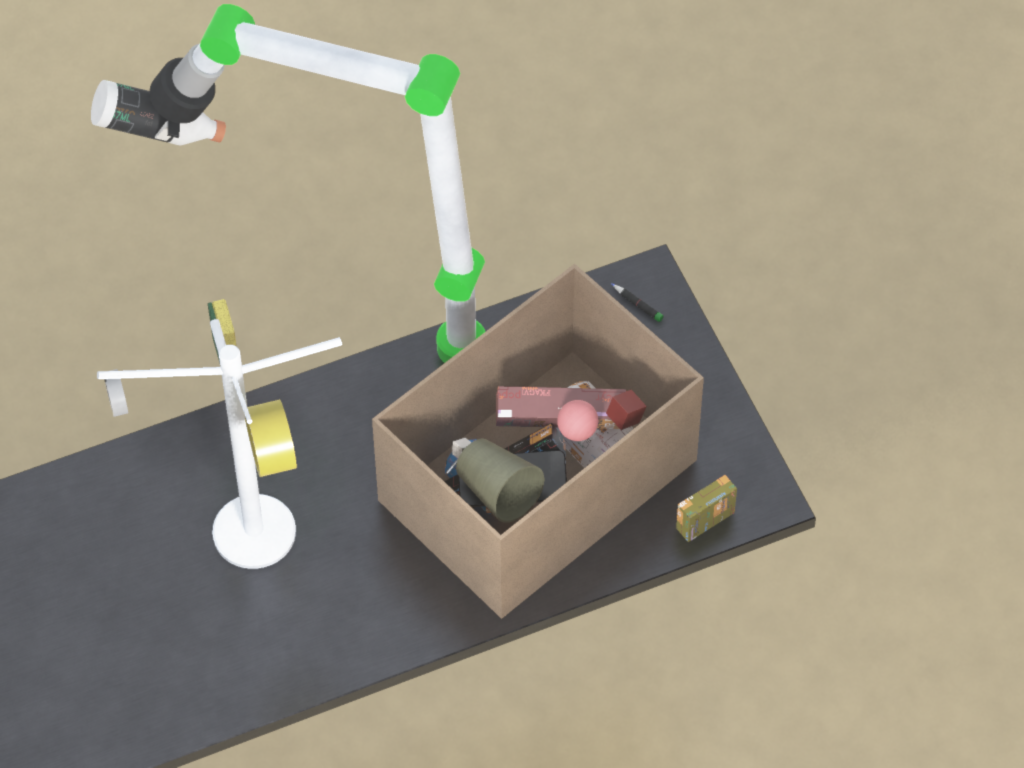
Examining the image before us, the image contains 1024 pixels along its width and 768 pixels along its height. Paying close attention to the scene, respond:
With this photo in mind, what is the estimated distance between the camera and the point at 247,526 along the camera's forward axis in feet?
15.18

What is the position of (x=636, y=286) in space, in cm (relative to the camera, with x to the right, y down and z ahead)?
(18.5, -14.5, 489.2)

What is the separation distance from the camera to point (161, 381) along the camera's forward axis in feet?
18.62

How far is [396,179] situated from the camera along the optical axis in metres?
5.90

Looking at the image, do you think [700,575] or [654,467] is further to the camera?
[700,575]

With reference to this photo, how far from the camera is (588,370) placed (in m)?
4.81

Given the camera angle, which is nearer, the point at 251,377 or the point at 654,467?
the point at 654,467

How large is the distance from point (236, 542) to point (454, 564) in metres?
0.31

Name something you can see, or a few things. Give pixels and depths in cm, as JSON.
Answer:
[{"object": "box", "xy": [706, 508], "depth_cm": 461.0}]

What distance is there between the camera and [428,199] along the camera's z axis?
5.88 meters

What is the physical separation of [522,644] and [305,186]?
3.288 ft

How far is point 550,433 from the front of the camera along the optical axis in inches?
180.40

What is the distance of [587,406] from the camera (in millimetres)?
4546

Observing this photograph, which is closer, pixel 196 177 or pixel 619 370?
pixel 619 370

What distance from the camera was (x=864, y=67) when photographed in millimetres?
6035

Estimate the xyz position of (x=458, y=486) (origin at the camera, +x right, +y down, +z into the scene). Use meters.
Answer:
(-0.075, 0.144, 4.618)

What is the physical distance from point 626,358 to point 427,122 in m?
0.54

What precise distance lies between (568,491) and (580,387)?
25.5cm
